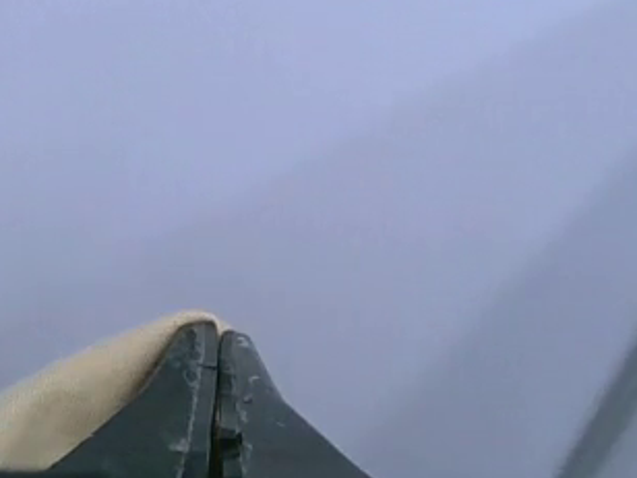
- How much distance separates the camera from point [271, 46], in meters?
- approximately 0.633 meters
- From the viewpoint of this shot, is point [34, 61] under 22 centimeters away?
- no
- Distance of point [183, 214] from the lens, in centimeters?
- approximately 67.3 centimeters
